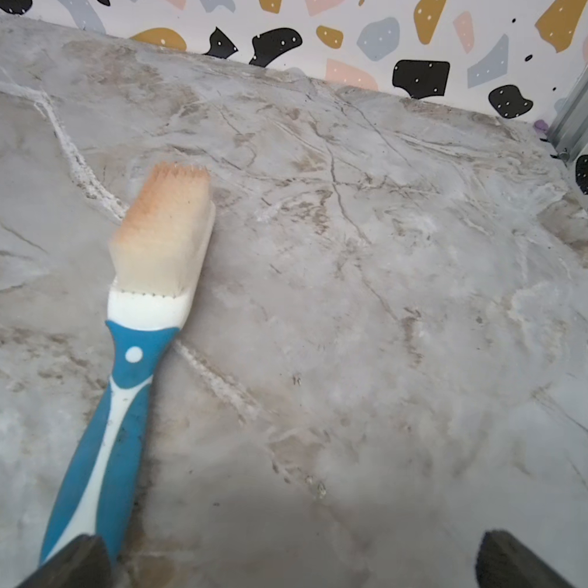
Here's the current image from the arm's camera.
I want to touch the blue-handled brush located at x=140, y=319. How should I move, in my own frame?
1) 2.5 inches left, 0.7 inches up, 3.3 inches forward 2) 2.5 inches right, 0.7 inches up, 3.3 inches forward
Answer: 1
